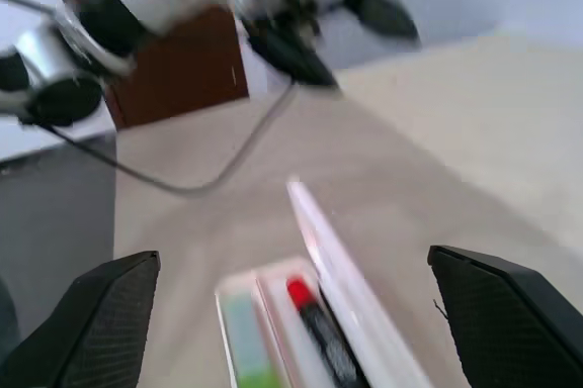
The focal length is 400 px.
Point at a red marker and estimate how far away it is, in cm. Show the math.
Position in the image: (349, 379)
Opposite edges: (320, 355), (346, 342)
Span in pixels = √((346 - 320)² + (355 - 342)²) = 29 px
Actual span ≈ 2.0 cm
Distance = focal length × actual span / span in pixels = 400 × 2.0 / 29 = 27.6 cm
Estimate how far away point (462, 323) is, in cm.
8.9
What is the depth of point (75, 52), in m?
0.327
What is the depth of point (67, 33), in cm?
32.0
